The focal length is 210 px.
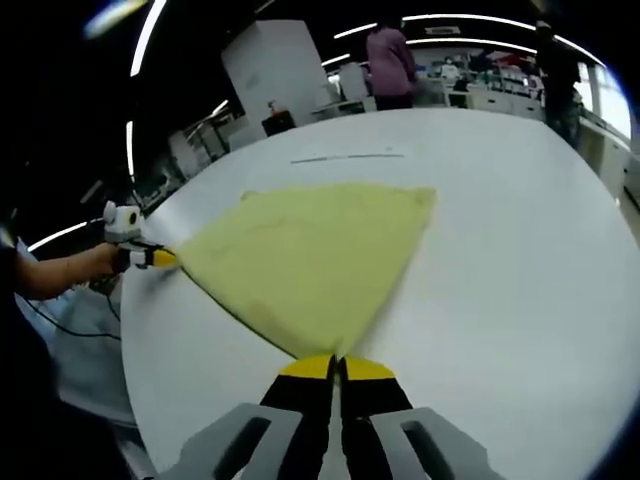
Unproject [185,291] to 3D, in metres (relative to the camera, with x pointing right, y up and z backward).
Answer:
(-0.204, -0.048, -0.242)

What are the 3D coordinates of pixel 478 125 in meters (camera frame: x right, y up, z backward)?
(0.386, 0.346, -0.378)

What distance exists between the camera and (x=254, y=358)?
0.143 metres

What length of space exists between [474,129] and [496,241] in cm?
41.5

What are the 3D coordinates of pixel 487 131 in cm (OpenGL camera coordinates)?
(36.8, 29.7, -33.4)

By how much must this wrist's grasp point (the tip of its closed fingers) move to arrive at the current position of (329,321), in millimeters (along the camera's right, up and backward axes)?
(-13, 12, -11)

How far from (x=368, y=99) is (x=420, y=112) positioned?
1706 mm

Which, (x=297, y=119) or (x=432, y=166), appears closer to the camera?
(x=432, y=166)

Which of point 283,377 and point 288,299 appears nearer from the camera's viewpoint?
point 283,377

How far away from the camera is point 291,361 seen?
13.2 centimetres

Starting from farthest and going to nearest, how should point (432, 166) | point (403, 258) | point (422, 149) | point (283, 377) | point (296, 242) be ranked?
point (422, 149)
point (432, 166)
point (296, 242)
point (403, 258)
point (283, 377)

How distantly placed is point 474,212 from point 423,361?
0.156 m

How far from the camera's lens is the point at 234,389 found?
4.95 inches

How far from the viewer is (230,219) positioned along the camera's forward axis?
1.119 ft

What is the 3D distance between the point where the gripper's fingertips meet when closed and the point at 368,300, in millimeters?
32

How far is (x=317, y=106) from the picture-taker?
2213 millimetres

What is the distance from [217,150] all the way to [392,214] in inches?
218.89

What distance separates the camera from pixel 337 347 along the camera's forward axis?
123mm

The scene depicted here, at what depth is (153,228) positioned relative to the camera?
2.309 feet

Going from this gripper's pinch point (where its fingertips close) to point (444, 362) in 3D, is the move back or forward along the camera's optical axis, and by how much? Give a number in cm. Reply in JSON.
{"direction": "back", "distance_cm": 2.7}

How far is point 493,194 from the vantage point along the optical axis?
18.5 centimetres

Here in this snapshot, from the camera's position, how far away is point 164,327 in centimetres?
20.3

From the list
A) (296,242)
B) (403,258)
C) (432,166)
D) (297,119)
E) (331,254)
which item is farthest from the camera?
(297,119)

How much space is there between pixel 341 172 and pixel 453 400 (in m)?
0.341

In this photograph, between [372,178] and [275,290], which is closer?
[275,290]

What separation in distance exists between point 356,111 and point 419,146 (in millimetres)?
2399

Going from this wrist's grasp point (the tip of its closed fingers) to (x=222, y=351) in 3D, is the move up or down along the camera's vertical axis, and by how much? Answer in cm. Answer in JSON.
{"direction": "down", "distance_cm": 2.8}
